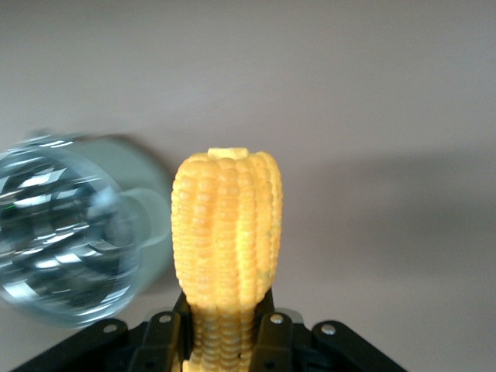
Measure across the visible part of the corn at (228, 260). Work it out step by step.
Real size ≈ 4.4 cm
Endpoints: (174, 260), (277, 260)
Size in the image = 277 - 174 = 103 px
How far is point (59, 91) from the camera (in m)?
0.466
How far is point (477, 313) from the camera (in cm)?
42.4
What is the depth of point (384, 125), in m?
0.390
